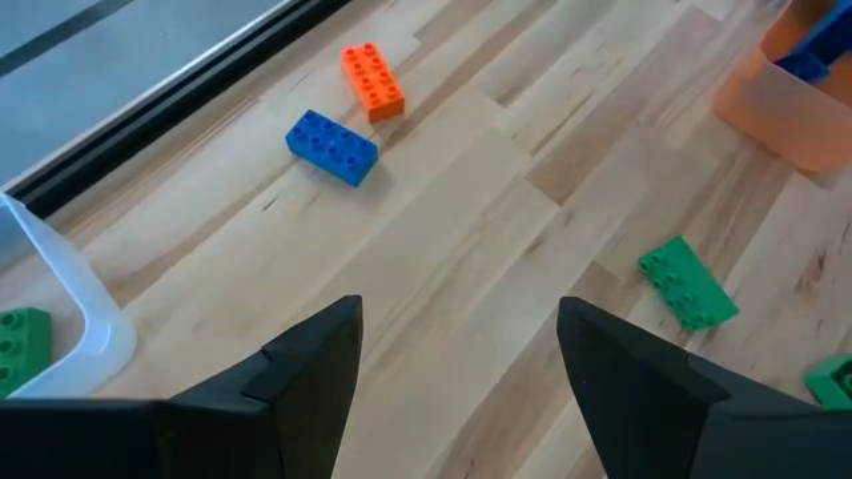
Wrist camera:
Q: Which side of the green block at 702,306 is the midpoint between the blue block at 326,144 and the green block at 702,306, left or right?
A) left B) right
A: A
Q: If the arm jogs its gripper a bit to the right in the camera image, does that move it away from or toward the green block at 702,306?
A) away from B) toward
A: B
